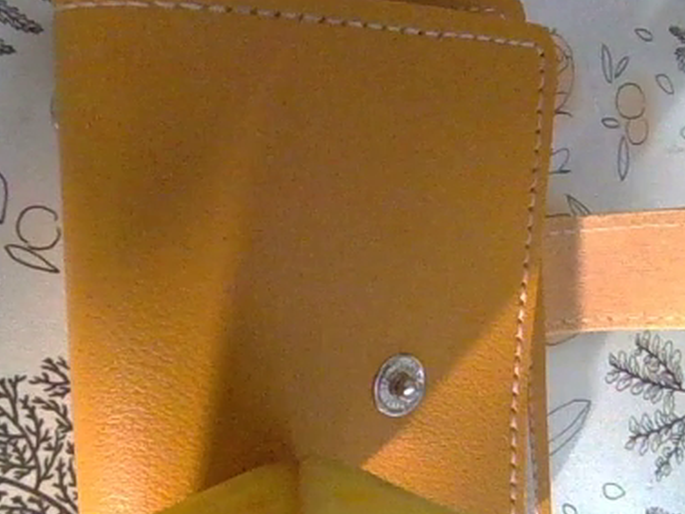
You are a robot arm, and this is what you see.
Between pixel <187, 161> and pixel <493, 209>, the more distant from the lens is pixel <493, 209>.
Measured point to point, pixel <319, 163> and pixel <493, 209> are 0.030 m apart.
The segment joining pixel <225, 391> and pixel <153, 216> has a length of 0.024 m.
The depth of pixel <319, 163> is 0.092 m.
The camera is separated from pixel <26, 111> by 0.090 m.
